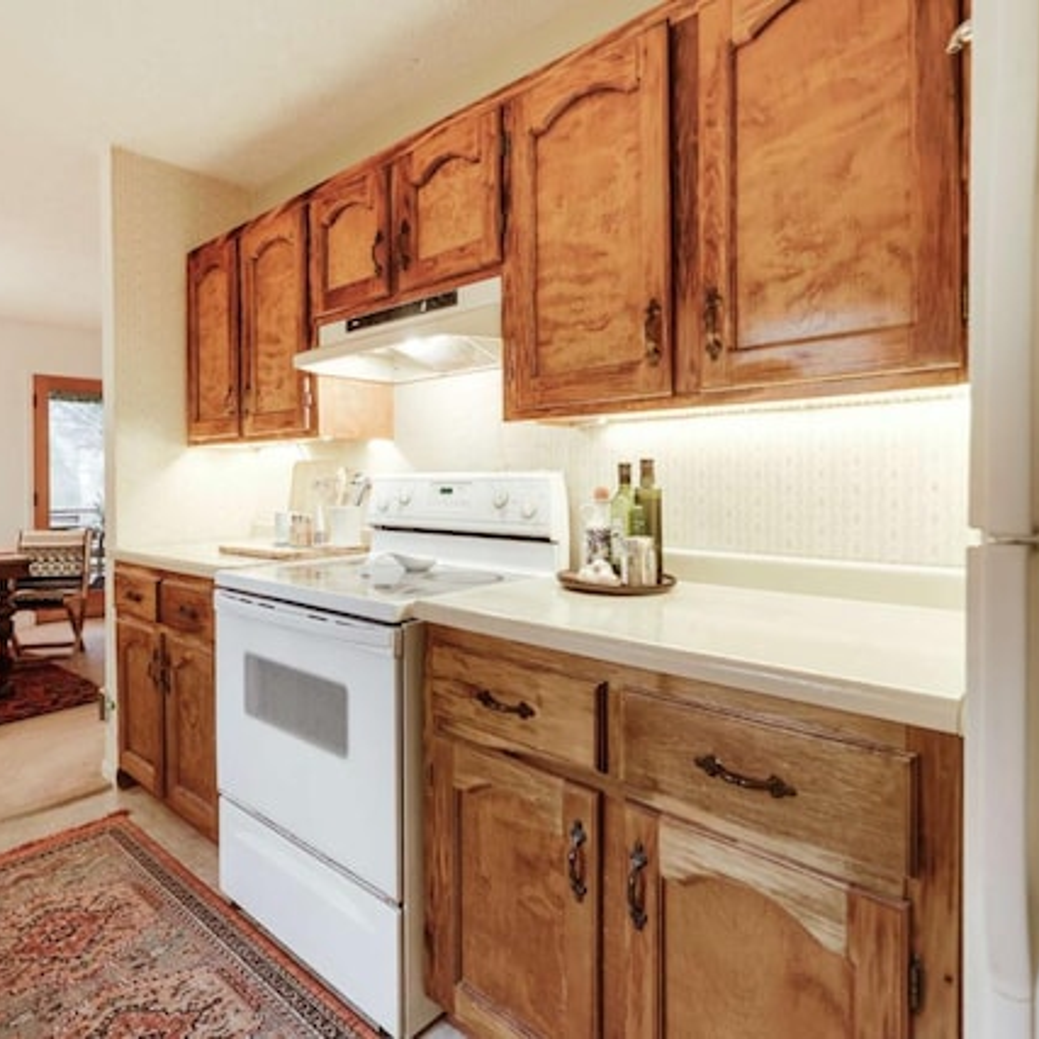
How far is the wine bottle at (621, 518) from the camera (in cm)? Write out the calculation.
Edges: (624, 461), (620, 575)
Actual size ≈ 26.3 cm
Size in the image = √((624 − 620)² + (575 − 461)²) = 114 px
Focal length ≈ 710 px
Depth = focal length × actual size / size in the image = 710 × 26.3 / 114 = 163.8 cm
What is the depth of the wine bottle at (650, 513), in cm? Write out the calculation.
Edges: (653, 459), (655, 583)
Actual size ≈ 28.2 cm
Size in the image = √((655 − 653)² + (583 − 459)²) = 124 px
Depth = focal length × actual size / size in the image = 710 × 28.2 / 124 = 161.5 cm
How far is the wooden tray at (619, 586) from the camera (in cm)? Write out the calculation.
Edges: (558, 582), (674, 586)
Actual size ≈ 25.2 cm
Size in the image = √((674 − 558)² + (586 − 582)²) = 116 px
Depth = focal length × actual size / size in the image = 710 × 25.2 / 116 = 154.2 cm
